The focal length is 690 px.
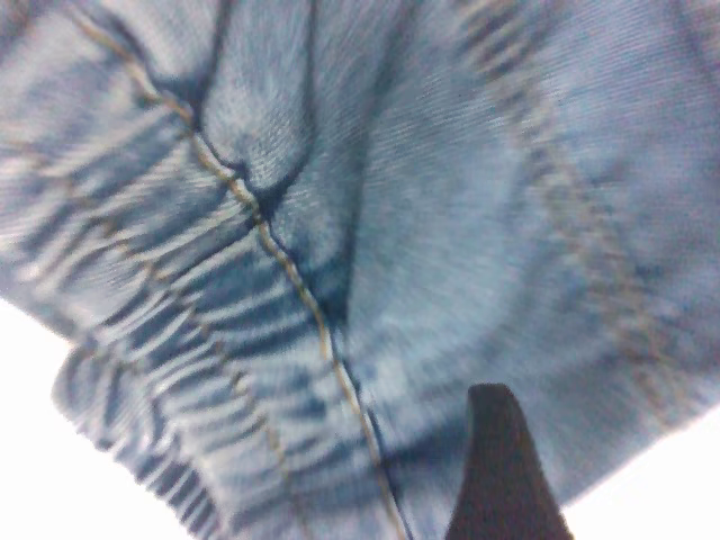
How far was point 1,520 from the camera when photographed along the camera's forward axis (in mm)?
201

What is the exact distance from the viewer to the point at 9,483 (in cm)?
19.9
